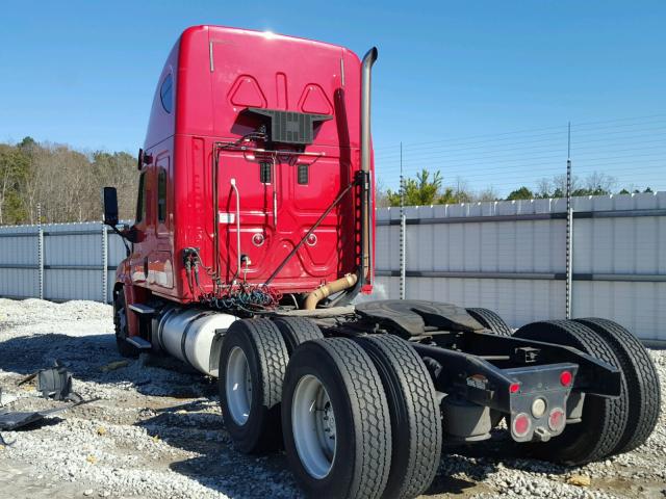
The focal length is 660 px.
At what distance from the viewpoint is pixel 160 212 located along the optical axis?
7.69 metres

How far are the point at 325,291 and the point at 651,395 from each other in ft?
11.8

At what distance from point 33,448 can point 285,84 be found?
442 centimetres

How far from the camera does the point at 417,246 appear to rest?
12672mm

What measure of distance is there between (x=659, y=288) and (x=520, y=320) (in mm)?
2313

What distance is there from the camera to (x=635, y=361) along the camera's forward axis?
4.54 metres

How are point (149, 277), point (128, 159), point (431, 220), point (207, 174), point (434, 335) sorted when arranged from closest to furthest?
point (434, 335)
point (207, 174)
point (149, 277)
point (431, 220)
point (128, 159)

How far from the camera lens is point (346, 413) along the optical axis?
3736mm

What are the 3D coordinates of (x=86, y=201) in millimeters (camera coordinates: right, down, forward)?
(-20257, -3983, 54375)

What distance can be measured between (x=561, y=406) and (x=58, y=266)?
17588 mm

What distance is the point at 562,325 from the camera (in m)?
4.80

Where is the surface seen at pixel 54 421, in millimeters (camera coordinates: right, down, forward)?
(-2553, 1580, 6059)

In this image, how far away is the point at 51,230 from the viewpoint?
1905 cm

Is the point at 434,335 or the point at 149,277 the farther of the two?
the point at 149,277

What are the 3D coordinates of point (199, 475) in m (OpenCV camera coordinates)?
(-0.94, 1.59, 4.64)

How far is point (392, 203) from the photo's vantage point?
93.7 feet

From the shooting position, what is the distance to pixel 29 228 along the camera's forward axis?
19750 millimetres

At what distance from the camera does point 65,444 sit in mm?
5309

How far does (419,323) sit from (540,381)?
125cm

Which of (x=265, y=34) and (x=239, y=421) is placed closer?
(x=239, y=421)

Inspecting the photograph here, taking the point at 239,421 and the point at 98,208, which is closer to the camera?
the point at 239,421

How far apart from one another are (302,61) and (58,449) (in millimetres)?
4683

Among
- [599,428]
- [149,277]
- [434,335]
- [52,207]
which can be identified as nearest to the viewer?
[599,428]
